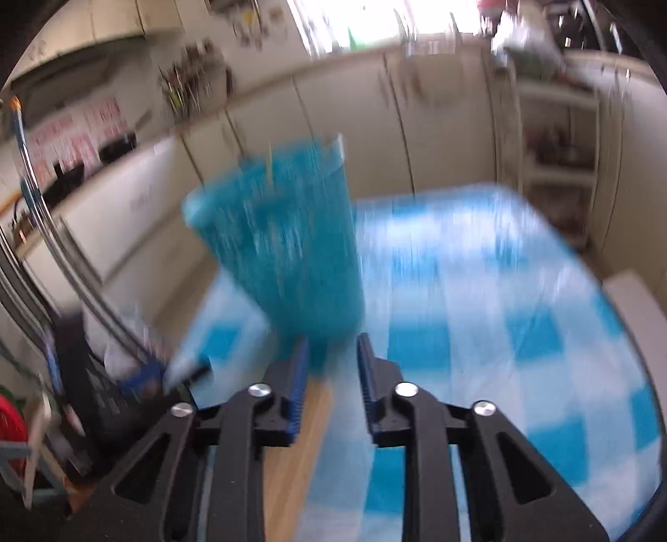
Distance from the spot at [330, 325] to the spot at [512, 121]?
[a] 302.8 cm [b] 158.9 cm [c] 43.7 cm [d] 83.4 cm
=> [d] 83.4 cm
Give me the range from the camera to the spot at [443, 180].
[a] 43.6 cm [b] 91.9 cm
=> [b] 91.9 cm
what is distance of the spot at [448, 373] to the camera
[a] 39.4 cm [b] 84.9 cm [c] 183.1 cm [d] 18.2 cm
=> [d] 18.2 cm
